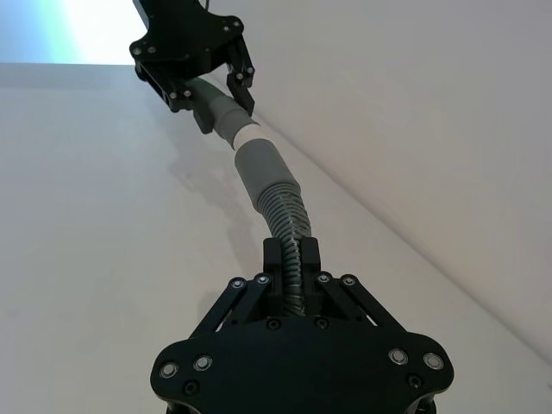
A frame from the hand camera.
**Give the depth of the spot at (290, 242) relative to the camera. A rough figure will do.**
169 millimeters

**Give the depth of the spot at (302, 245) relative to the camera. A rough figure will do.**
165 millimeters

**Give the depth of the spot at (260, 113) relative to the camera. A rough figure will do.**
640 millimeters

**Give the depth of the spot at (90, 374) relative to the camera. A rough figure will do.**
267 millimeters

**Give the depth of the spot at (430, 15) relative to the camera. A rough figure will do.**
359 millimeters

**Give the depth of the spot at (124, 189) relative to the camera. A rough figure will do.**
430 millimeters

